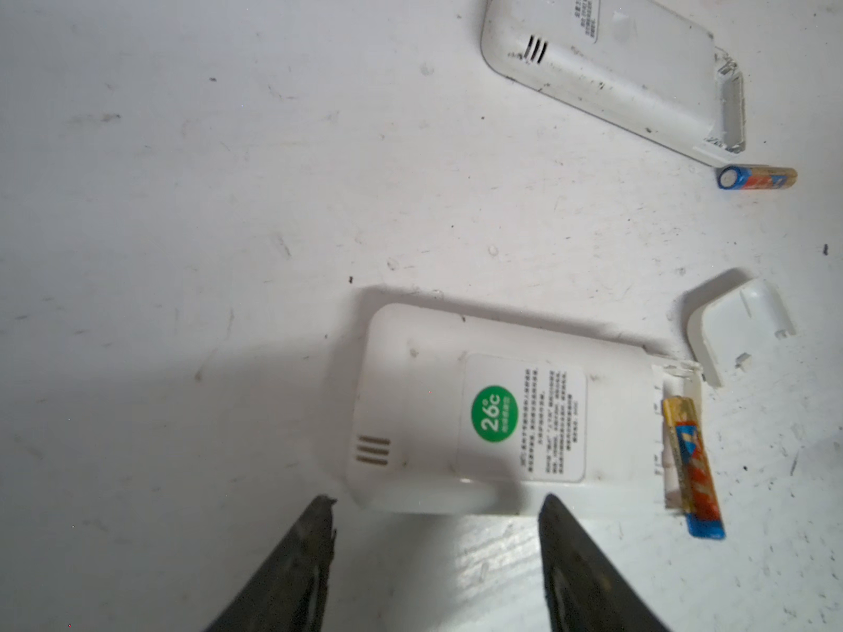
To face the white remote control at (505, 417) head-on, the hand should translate 0.9in to the right and 0.5in up.
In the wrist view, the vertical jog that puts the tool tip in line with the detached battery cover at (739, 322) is 0.5in up.
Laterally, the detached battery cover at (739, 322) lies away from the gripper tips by 5.4in to the right.
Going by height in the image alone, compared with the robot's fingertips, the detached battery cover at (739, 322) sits higher.
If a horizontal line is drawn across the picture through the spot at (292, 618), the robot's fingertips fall above it.
